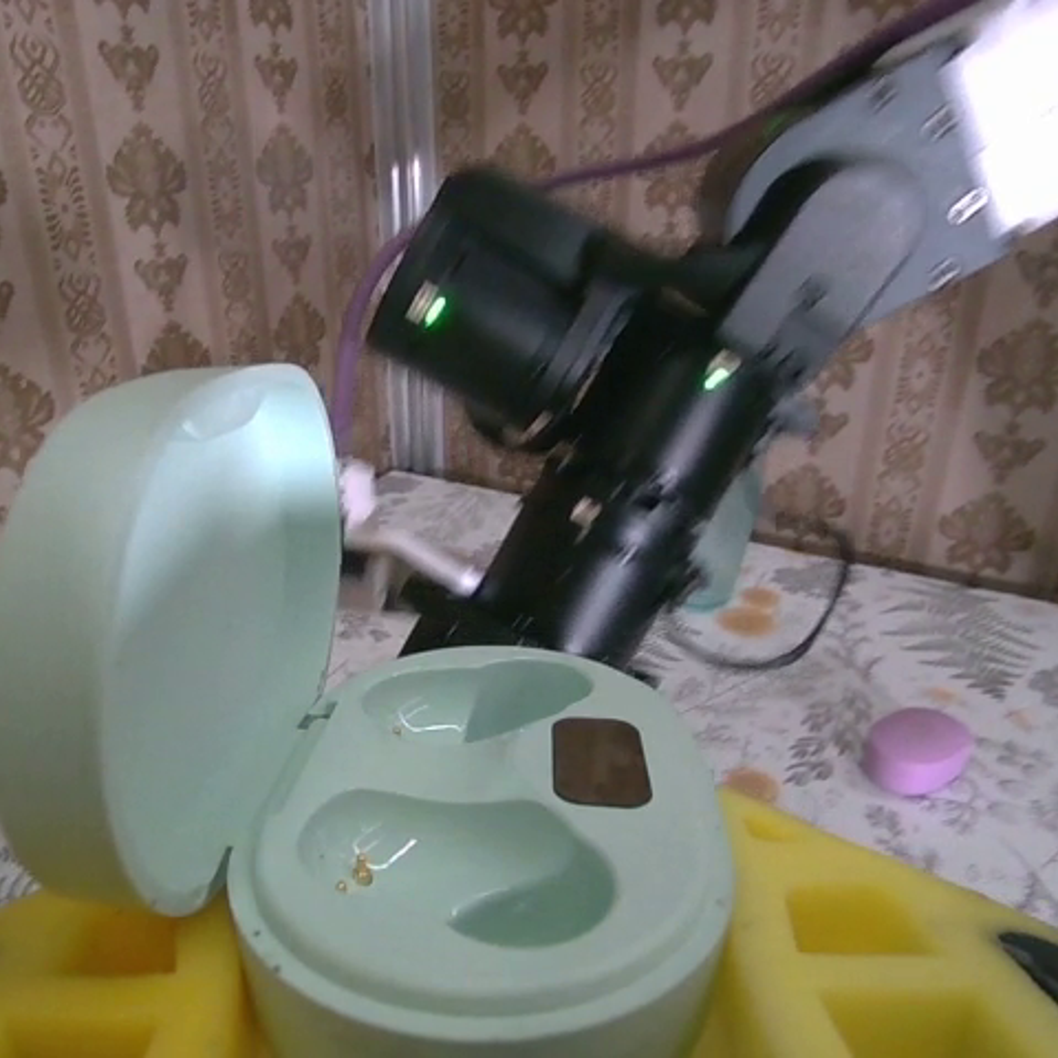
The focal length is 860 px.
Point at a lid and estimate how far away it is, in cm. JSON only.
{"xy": [162, 629], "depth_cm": 7.0}
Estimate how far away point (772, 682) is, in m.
0.542
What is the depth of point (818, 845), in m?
0.074
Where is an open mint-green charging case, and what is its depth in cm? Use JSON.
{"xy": [490, 862], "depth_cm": 6.7}
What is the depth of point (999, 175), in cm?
21.8
